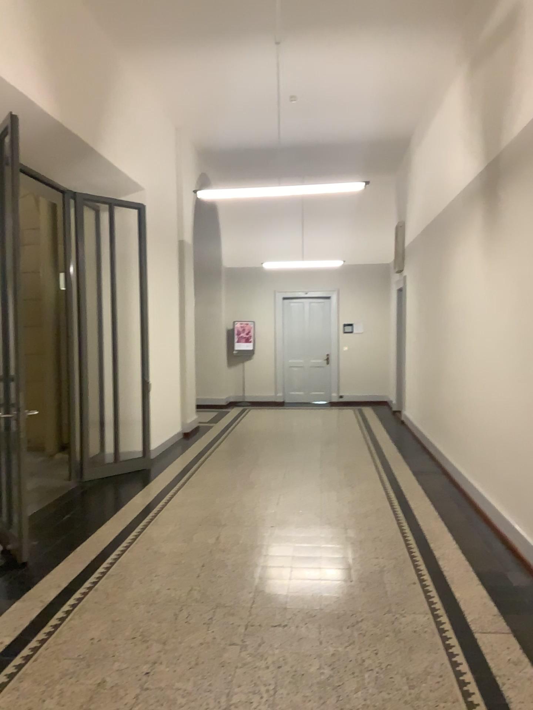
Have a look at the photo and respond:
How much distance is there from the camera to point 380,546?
430 cm

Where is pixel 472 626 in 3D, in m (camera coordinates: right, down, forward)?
(1.11, 1.50, 3.18)

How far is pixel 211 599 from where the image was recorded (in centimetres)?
350

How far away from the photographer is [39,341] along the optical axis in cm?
439

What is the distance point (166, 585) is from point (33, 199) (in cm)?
291

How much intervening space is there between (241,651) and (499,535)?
2.44m

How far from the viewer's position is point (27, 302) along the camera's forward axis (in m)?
4.19

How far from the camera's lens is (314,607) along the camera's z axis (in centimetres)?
338

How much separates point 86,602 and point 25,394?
1.56 m

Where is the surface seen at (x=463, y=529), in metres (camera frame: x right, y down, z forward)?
(1.54, 1.42, 4.60)

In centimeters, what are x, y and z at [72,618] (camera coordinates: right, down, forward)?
(-108, 151, 330)

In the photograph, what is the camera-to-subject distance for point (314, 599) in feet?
11.4

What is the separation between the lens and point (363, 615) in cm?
329

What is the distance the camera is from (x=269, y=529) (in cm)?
465

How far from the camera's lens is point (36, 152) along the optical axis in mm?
4570
